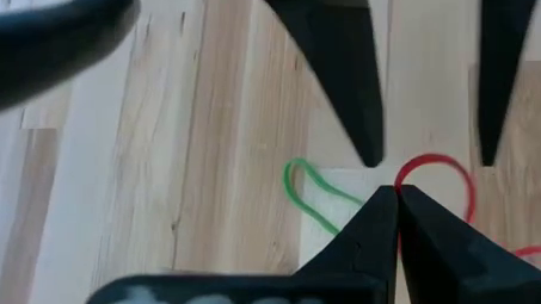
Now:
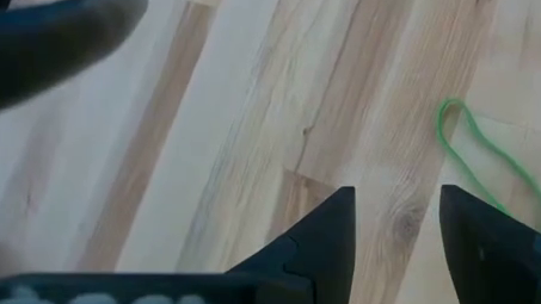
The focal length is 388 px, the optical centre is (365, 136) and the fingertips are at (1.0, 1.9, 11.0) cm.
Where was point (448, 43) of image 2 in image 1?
[280, 112]
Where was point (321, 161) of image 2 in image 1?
[195, 250]
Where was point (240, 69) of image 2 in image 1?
[98, 184]
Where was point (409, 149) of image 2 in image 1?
[269, 216]
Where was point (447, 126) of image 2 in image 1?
[297, 185]
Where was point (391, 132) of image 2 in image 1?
[250, 205]
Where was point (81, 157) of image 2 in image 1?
out of view
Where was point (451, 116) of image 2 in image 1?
[298, 175]
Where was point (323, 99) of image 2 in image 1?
[183, 190]
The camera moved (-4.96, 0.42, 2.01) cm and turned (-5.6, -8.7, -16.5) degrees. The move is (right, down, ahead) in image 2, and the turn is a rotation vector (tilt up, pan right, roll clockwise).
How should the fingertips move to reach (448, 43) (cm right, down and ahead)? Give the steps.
Match in image 1: (280, 112)
Lens distortion: small
Without the rotation = (280, 112) rotated by (5.6, 8.7, 16.5) degrees = (354, 60)
Disparity in x = 354 − 448 = -94 px
Pixels from centre = 354 − 365 = -11 px
Depth = (focal length × move right − pixels from centre × move ahead) / disparity = (388 × (-4.96) − (-11) × 2.01) / (-94) = (-1924.48 − (-22.11)) / (-94) = -1902.37 / (-94) = 20.2 cm
Right of the camera = (x − centre x) × depth / focal length = (448 − 365) × 20.2 / 388 = 4.3 cm
Down from the camera = (y − centre y) × depth / focal length = (43 − 136) × 20.2 / 388 = -4.8 cm
From the fingertips = (right, down, depth) − fingertips = (4.3, -4.8, 20.2) − (1.0, 1.9, 11.0) = (3.3, -6.7, 9.2) cm
If I closed now, would that point be between the fingertips? no
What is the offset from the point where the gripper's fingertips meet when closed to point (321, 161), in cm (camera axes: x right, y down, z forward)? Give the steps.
Match in image 1: (195, 250)
Lens distortion: small
Without the rotation = (195, 250) rotated by (5.6, 8.7, 16.5) degrees = (245, 165)
Disparity in x = 245 − 321 = -76 px
Pixels from centre = 245 − 365 = -120 px
Depth = (focal length × move right − pixels from centre × move ahead) / disparity = (388 × (-4.96) − (-120) × 2.01) / (-76) = (-1924.48 − (-241.2)) / (-76) = -1683.28 / (-76) = 22.1 cm
Right of the camera = (x − centre x) × depth / focal length = (321 − 365) × 22.1 / 388 = -2.5 cm
Down from the camera = (y − centre y) × depth / focal length = (161 − 136) × 22.1 / 388 = 1.4 cm
From the fingertips = (right, down, depth) − fingertips = (-2.5, 1.4, 22.1) − (1.0, 1.9, 11.0) = (-3.5, -0.5, 11.1) cm
If I closed now, would that point be between the fingertips? no
